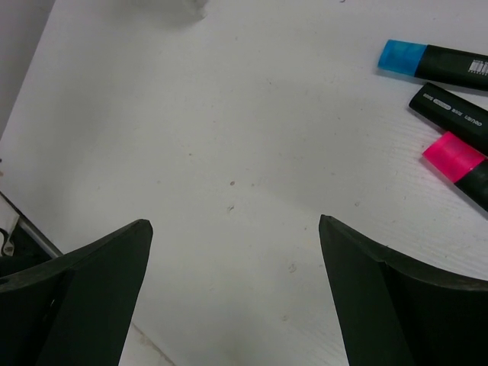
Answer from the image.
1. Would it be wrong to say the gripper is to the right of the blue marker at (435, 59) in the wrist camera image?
yes
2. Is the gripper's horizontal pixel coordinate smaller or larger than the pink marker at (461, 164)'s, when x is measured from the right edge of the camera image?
larger
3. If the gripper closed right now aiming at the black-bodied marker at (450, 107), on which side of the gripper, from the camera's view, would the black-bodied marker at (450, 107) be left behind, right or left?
right
